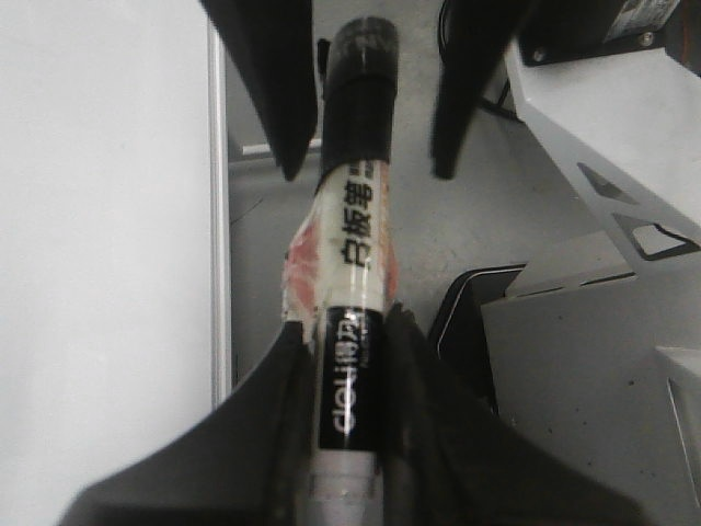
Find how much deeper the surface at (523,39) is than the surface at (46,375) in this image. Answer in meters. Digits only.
0.061
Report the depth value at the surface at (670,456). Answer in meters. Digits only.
0.464
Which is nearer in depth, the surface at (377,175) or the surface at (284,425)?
surface at (284,425)
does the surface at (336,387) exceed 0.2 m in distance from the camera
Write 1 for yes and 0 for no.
0
